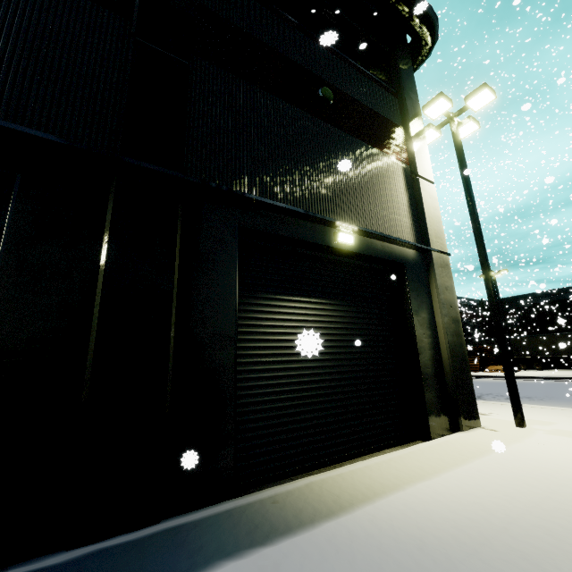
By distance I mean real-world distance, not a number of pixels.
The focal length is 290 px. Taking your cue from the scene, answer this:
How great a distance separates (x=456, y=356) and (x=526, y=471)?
3422 millimetres

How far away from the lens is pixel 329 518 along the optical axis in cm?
347

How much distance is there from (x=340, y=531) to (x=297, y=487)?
1273 millimetres

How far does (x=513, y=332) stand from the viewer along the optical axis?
125 feet

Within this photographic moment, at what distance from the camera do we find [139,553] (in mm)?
2955

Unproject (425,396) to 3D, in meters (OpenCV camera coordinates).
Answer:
(3.45, 2.73, 7.06)

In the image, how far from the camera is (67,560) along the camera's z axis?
2.89m

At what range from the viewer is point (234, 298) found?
16.3 feet

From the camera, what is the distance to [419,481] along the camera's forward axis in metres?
4.42

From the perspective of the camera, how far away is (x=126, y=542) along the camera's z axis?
3.15m

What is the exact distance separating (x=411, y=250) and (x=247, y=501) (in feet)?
23.6

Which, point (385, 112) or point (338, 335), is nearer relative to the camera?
point (338, 335)

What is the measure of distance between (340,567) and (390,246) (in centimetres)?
668

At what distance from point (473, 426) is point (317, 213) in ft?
22.4

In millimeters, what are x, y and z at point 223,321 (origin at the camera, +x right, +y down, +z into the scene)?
(-1035, 588, 4766)

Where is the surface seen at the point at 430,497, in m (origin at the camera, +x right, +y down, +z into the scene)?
(1.95, 2.86, 3.87)

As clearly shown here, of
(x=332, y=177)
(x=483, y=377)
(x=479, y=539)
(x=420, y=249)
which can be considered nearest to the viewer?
(x=479, y=539)

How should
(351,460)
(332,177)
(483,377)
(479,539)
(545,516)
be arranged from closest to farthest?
(479,539) → (545,516) → (351,460) → (332,177) → (483,377)

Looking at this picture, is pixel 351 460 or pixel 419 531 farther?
pixel 351 460

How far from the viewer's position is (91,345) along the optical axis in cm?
359

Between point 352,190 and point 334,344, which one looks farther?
point 352,190

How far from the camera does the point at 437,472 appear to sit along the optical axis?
475 cm

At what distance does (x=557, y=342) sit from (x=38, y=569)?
42.7 metres
